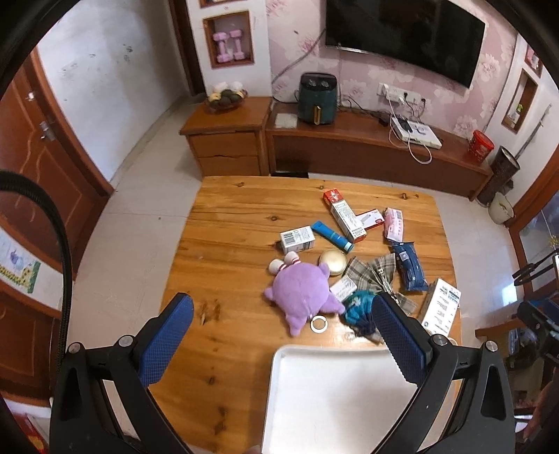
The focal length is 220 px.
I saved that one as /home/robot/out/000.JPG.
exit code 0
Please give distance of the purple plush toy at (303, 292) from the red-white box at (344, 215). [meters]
0.201 meters
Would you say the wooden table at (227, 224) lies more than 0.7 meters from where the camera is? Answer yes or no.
no
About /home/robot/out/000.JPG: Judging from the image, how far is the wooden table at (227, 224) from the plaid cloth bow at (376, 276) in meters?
0.338 meters
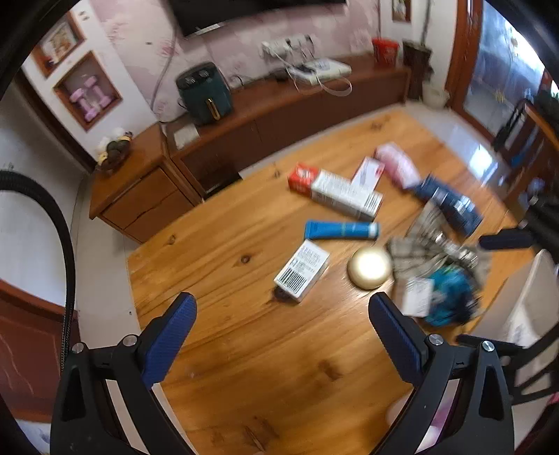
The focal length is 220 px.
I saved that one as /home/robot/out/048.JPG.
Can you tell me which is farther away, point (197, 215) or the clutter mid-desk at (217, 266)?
point (197, 215)
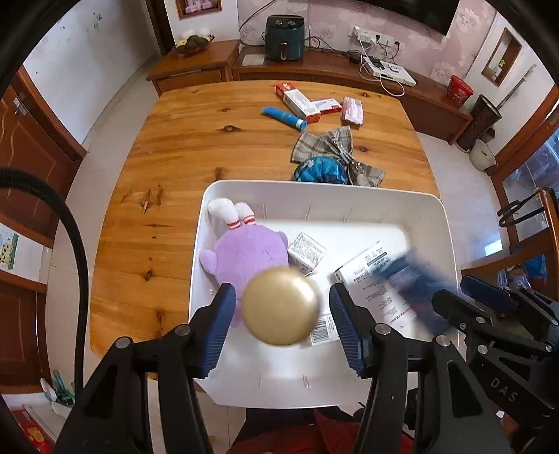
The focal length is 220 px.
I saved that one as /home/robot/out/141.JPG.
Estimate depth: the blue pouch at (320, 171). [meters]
0.280 meters
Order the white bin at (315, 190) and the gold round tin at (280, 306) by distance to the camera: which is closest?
the gold round tin
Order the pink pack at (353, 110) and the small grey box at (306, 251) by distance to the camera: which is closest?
the small grey box
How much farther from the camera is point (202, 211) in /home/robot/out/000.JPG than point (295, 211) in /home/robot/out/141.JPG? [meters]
0.231 meters
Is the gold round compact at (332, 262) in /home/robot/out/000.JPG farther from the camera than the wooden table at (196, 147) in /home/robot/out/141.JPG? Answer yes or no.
yes
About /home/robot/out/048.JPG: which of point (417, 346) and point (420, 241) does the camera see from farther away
point (420, 241)
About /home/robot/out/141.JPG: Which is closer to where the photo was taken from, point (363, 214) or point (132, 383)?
point (132, 383)
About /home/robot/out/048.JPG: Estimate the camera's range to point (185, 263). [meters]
0.293 meters
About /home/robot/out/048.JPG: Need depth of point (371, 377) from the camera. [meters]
0.189 meters
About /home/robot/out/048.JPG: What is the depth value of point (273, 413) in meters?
0.185 meters
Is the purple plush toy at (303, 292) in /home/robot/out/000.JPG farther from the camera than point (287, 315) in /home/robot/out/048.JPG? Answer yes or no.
yes
